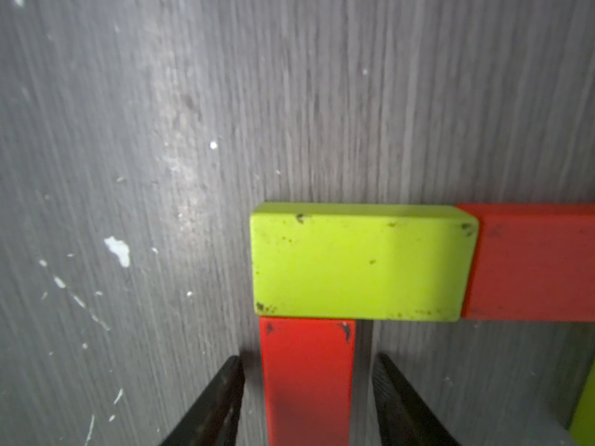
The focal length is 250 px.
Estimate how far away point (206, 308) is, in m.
0.093
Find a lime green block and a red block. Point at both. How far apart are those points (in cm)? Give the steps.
Lime green block: pixel (346, 261), depth ≈ 6.4 cm
Red block: pixel (306, 347), depth ≈ 7.4 cm
Offset in the image plane ≈ 2.7 cm
Depth offset = 7.4 - 6.4 = 1.0 cm
Straight-line distance = sqrt(offset in the image plane^2 + depth offset^2) = sqrt(2.7^2 + 1.0^2) = 2.9 cm
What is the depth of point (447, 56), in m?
0.067
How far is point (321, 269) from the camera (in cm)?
6.5
